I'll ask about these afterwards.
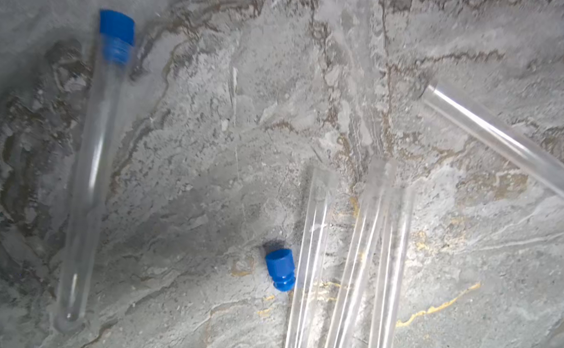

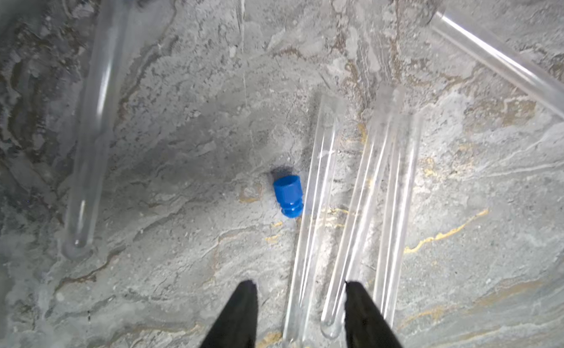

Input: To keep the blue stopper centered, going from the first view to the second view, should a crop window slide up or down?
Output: up
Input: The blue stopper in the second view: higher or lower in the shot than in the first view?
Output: higher
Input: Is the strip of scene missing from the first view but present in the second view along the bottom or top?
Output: bottom
